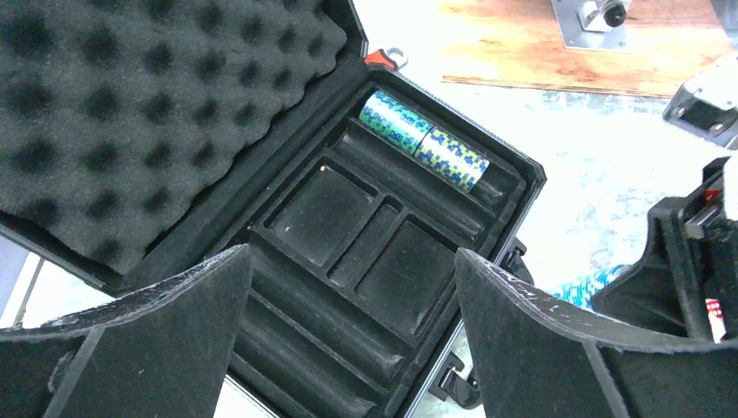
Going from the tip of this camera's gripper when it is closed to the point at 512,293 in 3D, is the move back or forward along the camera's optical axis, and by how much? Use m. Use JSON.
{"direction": "back", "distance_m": 0.053}

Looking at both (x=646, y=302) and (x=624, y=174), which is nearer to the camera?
(x=646, y=302)

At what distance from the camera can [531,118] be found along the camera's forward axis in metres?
0.457

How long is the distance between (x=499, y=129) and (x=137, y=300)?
16.94 inches

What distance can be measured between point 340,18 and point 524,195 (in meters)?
0.249

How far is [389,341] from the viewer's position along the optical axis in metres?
0.323

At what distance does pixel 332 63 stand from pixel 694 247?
0.324m

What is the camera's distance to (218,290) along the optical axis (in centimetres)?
11.5

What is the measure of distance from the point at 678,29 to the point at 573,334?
680 millimetres

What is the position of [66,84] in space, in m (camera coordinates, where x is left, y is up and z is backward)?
(0.188, 0.079, -0.232)

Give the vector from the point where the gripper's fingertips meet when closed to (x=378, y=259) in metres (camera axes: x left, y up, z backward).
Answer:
(-0.016, -0.029, -0.210)

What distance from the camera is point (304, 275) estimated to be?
0.334m

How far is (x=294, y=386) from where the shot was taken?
297 millimetres

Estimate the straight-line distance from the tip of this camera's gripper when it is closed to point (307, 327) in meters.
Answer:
0.188

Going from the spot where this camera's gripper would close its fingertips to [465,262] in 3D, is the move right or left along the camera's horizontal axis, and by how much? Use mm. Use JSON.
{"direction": "right", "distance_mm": 41}

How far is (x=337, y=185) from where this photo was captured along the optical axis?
0.383 m

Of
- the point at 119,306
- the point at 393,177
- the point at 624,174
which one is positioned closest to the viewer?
the point at 119,306

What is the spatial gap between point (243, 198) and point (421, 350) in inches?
7.62

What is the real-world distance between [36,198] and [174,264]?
9.4cm

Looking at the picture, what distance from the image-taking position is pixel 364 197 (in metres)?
0.381

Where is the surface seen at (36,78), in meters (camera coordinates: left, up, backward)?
(0.197, 0.079, -0.221)

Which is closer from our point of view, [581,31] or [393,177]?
[393,177]

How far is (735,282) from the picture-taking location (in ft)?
0.638

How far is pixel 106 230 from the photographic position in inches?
10.49

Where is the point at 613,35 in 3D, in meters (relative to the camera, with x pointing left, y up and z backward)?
(-0.334, 0.240, -0.506)

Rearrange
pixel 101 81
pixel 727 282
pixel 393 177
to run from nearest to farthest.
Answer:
pixel 727 282
pixel 101 81
pixel 393 177

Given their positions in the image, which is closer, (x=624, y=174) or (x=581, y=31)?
(x=624, y=174)
